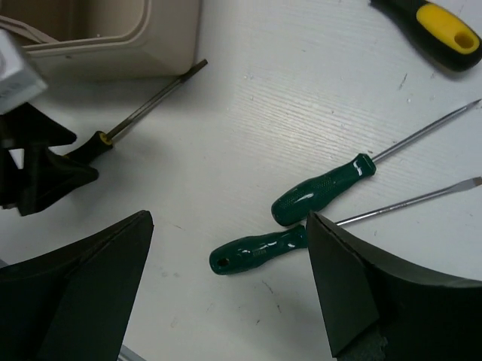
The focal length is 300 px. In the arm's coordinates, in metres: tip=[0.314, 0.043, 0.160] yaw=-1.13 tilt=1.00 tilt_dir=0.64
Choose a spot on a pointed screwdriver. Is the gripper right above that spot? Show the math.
Pointed screwdriver: at (312, 195)
Where the gripper would land: (275, 214)
Error right in the picture: about 0.032 m
Error up in the picture: about 0.017 m
Picture right, in the arm's axes = (cos(yaw), sin(yaw)) = (cos(-1.13), sin(-1.13)) = (0.427, -0.904)
Picture up, in the arm's axes = (-sin(yaw), cos(yaw)) = (0.904, 0.427)
Move = error right * picture right + error up * picture up = 0.032 * (0.427, -0.904) + 0.017 * (0.904, 0.427) = (0.029, -0.022) m
New position = tip + move = (0.314, 0.043) + (0.029, -0.022) = (0.343, 0.021) m
Distance to move = sqrt(0.029^2 + (-0.022)^2) = 0.036 m
Lined up (within 0.02 m)? 0.036 >= 0.02, so no
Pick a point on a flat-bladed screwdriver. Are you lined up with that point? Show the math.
Flat-bladed screwdriver: at (101, 142)
Where the gripper would land: (275, 214)
Error right in the picture: about -0.205 m
Error up in the picture: about 0.080 m
Picture right, in the arm's axes = (cos(yaw), sin(yaw)) = (cos(-1.13), sin(-1.13)) = (0.427, -0.904)
Picture up, in the arm's axes = (-sin(yaw), cos(yaw)) = (0.904, 0.427)
Move = error right * picture right + error up * picture up = -0.205 * (0.427, -0.904) + 0.080 * (0.904, 0.427) = (-0.015, 0.219) m
New position = tip + move = (0.314, 0.043) + (-0.015, 0.219) = (0.299, 0.262) m
Distance to move = sqrt((-0.015)^2 + 0.219^2) = 0.220 m
Lined up (within 0.02 m)? 0.220 >= 0.02, so no
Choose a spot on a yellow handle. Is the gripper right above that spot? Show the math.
Yellow handle: at (440, 22)
Where the gripper would land: (275, 214)
Error right in the picture: about 0.135 m
Error up in the picture: about 0.153 m
Picture right, in the arm's axes = (cos(yaw), sin(yaw)) = (cos(-1.13), sin(-1.13)) = (0.427, -0.904)
Picture up, in the arm's axes = (-sin(yaw), cos(yaw)) = (0.904, 0.427)
Move = error right * picture right + error up * picture up = 0.135 * (0.427, -0.904) + 0.153 * (0.904, 0.427) = (0.196, -0.057) m
New position = tip + move = (0.314, 0.043) + (0.196, -0.057) = (0.510, -0.014) m
Distance to move = sqrt(0.196^2 + (-0.057)^2) = 0.204 m
Lined up (within 0.02 m)? 0.204 >= 0.02, so no
